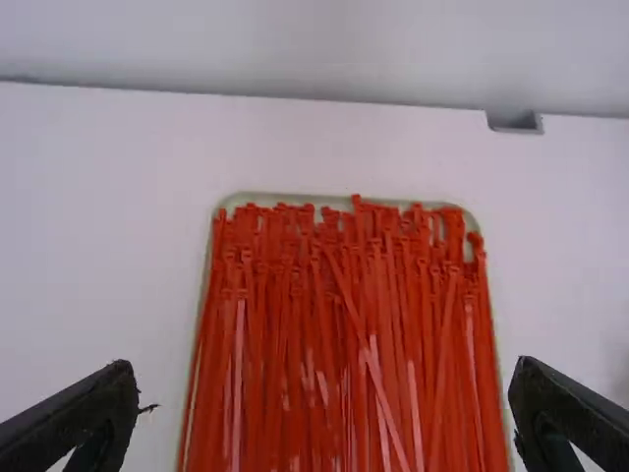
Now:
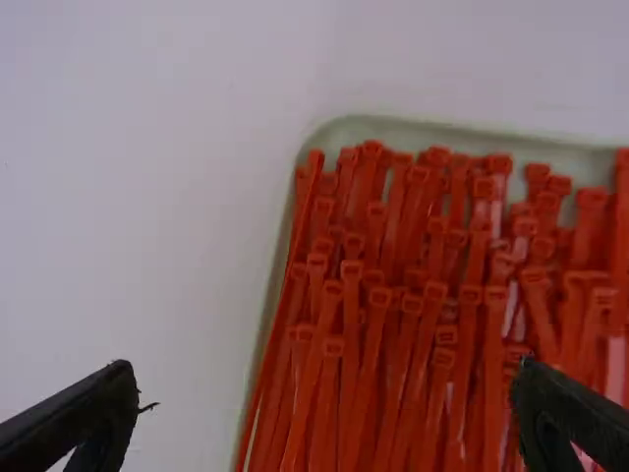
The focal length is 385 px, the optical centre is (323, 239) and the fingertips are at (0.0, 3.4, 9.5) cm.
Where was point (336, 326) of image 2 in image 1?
[242, 285]
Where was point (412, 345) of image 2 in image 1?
[280, 289]
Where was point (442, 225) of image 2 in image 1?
[287, 235]
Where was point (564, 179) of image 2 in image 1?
[336, 211]
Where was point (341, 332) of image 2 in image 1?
[245, 287]
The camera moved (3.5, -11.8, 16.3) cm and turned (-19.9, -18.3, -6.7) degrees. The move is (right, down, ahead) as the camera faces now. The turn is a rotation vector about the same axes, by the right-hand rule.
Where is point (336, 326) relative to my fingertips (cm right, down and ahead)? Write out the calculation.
In image 1: (242, 285)
Lens distortion: small
Without the rotation = (242, 285) rotated by (19.9, 18.3, 6.7) degrees = (370, 146)
Disparity in y = 146 − 326 = -180 px
Pixels from centre = 146 − 239 = -93 px
Depth = (focal length × move down − pixels from centre × move ahead) ÷ disparity = (385 × (-11.8) − (-93) × 16.3) ÷ (-180) = (-4543 − (-1515.9)) ÷ (-180) = -3027.1 ÷ (-180) = 16.8 cm
Right of the camera = (x − centre x) × depth ÷ focal length = (336 − 323) × 16.8 ÷ 385 = 0.6 cm
Down from the camera = (y − centre y) × depth ÷ focal length = (326 − 239) × 16.8 ÷ 385 = 3.8 cm
From the fingertips = (right, down, depth) − fingertips = (0.6, 3.8, 16.8) − (0.0, 3.4, 9.5) = (0.6, 0.4, 7.3) cm
Would the fingertips close on that exact spot? no
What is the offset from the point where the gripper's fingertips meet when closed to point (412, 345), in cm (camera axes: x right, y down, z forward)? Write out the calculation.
In image 1: (280, 289)
Lens distortion: small
Without the rotation = (280, 289) rotated by (19.9, 18.3, 6.7) degrees = (408, 154)
Disparity in y = 154 − 345 = -191 px
Pixels from centre = 154 − 239 = -85 px
Depth = (focal length × move down − pixels from centre × move ahead) ÷ disparity = (385 × (-11.8) − (-85) × 16.3) ÷ (-191) = (-4543 − (-1385.5)) ÷ (-191) = -3157.5 ÷ (-191) = 16.5 cm
Right of the camera = (x − centre x) × depth ÷ focal length = (412 − 323) × 16.5 ÷ 385 = 3.8 cm
Down from the camera = (y − centre y) × depth ÷ focal length = (345 − 239) × 16.5 ÷ 385 = 4.5 cm
From the fingertips = (right, down, depth) − fingertips = (3.8, 4.5, 16.5) − (0.0, 3.4, 9.5) = (3.8, 1.1, 7.0) cm
Would the fingertips close on that exact spot? no
